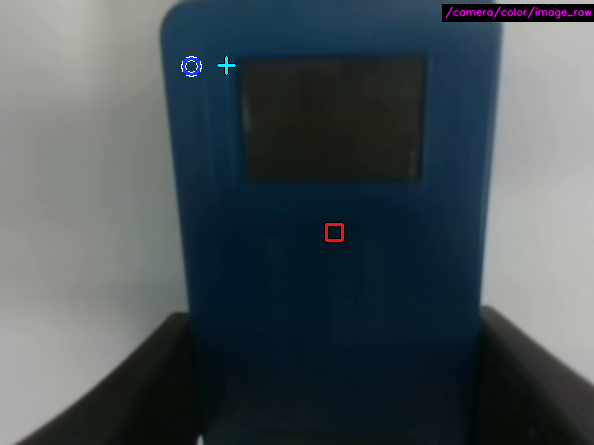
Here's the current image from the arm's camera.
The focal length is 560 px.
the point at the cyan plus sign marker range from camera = 3.6 inches.
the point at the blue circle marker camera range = 3.6 inches.
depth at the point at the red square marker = 3.8 inches.
